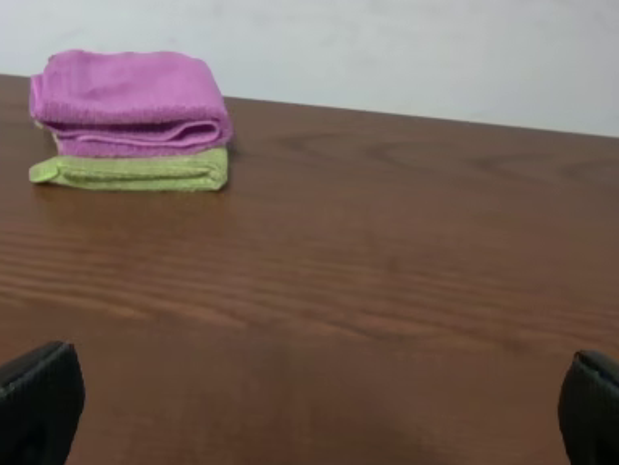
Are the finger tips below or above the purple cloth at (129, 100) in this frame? below
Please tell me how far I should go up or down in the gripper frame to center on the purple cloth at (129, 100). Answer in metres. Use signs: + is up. -0.053
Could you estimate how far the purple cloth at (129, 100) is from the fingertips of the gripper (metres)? 0.387
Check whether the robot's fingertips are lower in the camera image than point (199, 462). no
